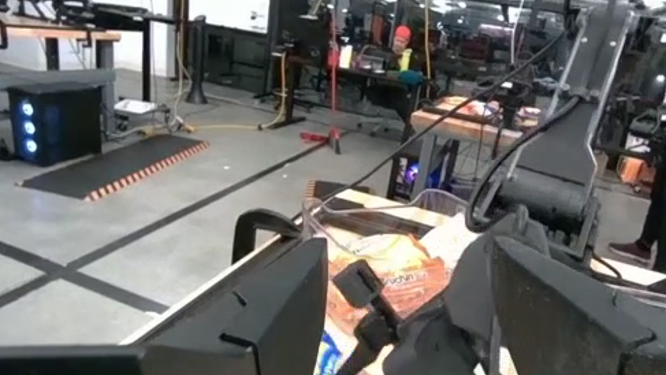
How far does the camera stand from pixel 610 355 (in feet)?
0.190

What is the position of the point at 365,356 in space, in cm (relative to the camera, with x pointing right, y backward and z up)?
(2.8, -36.6, -13.9)

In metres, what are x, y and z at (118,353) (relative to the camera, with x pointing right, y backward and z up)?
(-0.017, -0.037, -0.013)

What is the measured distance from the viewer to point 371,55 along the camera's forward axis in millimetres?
4286

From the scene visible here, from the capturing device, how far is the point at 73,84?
130.75 inches

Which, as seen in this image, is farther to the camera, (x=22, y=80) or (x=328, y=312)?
(x=22, y=80)

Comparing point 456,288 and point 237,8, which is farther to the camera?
point 237,8

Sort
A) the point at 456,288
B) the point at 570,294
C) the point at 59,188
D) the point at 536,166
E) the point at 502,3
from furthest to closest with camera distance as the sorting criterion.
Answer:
the point at 502,3, the point at 59,188, the point at 536,166, the point at 456,288, the point at 570,294

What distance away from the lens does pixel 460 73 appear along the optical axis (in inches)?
164.83

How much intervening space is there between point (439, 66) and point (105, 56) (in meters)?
2.988

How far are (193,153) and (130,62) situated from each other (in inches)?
83.37

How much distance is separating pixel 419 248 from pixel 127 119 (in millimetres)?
4182

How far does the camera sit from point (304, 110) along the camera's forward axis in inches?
210.33

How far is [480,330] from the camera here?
0.270 meters

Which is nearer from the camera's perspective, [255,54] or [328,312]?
[328,312]

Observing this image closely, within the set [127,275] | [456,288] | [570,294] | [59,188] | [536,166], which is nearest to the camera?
[570,294]

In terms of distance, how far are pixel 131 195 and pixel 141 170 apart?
46.0cm

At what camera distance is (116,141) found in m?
3.860

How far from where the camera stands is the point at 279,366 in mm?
68

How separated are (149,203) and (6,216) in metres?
0.693

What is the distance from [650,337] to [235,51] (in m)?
5.795

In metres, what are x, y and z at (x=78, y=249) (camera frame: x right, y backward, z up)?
(-1.208, -2.204, -0.296)

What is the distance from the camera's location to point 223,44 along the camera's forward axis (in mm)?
5479
